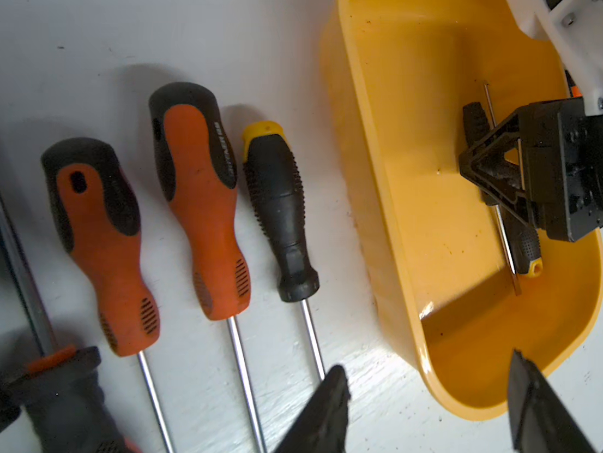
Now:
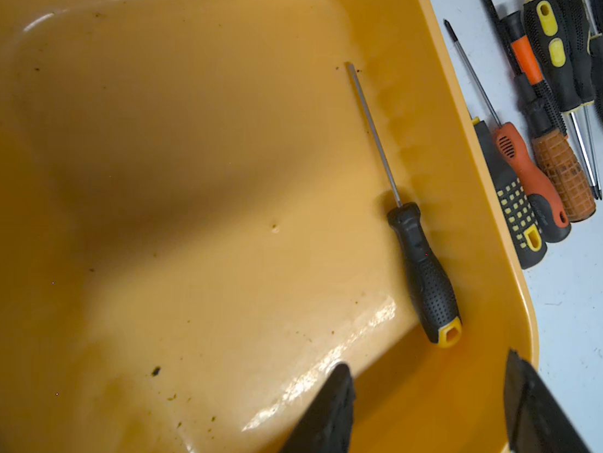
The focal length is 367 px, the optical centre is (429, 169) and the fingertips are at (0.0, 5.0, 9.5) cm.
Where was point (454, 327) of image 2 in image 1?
[539, 263]
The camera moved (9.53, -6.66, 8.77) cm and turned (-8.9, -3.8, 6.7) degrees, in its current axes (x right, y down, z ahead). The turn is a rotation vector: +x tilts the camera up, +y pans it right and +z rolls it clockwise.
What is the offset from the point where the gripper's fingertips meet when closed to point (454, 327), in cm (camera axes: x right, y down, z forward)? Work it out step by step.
Same point in image 1: (539, 263)
Lens distortion: small
Corrected for the turn = (539, 263) rotated by (8.9, 3.8, -6.7) degrees = (570, 191)
Parallax in y = 191 - 327 = -136 px
Pixels from centre = 191 - 169 = 22 px
Depth = (focal length * move down - pixels from centre * move ahead) / parallax = (367 * (-6.66) - 22 * 8.77) / (-136) = (-2444.22 - 192.94) / (-136) = -2637.16 / (-136) = 19.4 cm
Right of the camera ≈ 1.3 cm
Down from the camera ≈ 7.8 cm
From the fingertips = (right, down, depth) - fingertips = (1.3, 7.8, 19.4) - (0.0, 5.0, 9.5) = (1.3, 2.8, 9.9) cm
If I closed now, would that point be between the fingertips? no
